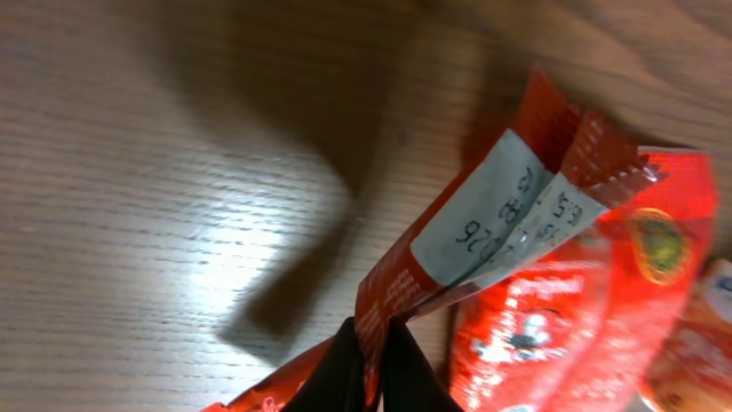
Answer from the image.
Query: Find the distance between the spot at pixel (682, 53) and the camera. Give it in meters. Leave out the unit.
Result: 0.128
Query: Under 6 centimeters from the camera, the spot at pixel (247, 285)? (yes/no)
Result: No
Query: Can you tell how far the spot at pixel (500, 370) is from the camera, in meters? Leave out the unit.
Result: 0.129
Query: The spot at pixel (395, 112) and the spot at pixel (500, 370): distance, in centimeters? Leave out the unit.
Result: 9.5
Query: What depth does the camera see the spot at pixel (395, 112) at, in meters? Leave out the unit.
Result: 0.117
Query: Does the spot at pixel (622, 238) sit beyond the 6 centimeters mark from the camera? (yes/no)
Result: Yes
